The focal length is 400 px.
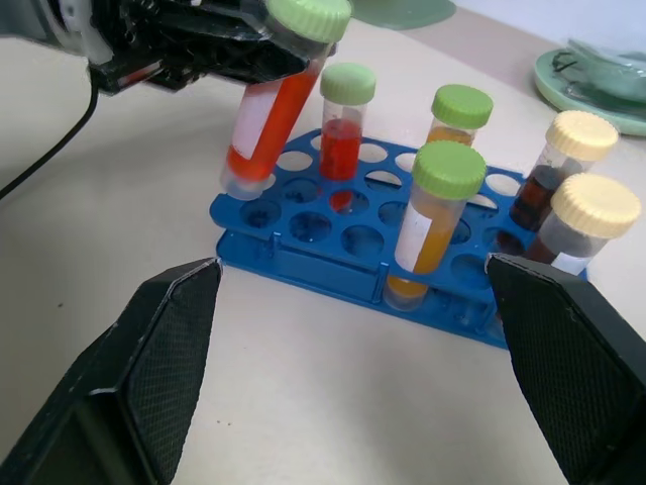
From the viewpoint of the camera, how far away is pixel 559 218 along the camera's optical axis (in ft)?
0.616

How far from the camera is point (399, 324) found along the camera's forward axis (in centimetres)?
26.1

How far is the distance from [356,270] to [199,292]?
167mm

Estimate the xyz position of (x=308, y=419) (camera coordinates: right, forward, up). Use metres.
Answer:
(-0.005, 0.216, -0.096)

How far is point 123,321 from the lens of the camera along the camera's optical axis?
2.59 inches

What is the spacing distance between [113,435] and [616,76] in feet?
1.812

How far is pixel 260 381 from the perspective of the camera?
22.9 centimetres

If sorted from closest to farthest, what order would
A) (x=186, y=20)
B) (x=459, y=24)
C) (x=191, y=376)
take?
(x=191, y=376) → (x=186, y=20) → (x=459, y=24)

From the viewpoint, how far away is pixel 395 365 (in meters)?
0.241

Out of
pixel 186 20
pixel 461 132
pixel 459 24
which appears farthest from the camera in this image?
pixel 459 24

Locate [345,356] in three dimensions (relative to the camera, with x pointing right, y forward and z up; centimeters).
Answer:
(1.7, 24.3, -6.9)

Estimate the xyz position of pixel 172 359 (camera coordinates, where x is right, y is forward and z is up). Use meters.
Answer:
(-0.025, 0.069, -0.020)

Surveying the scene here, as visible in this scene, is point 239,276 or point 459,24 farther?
point 459,24

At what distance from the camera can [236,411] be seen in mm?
217

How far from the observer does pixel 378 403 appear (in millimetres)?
224

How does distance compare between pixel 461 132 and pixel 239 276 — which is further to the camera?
pixel 239 276

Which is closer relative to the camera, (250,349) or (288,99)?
(288,99)

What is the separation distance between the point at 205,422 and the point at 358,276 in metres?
0.119

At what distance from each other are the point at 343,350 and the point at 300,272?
0.057m

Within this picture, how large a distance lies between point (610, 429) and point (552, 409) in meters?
0.013

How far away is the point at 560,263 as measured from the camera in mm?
197

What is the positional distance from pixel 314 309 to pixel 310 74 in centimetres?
14.9

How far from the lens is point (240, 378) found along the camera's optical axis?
0.753 feet
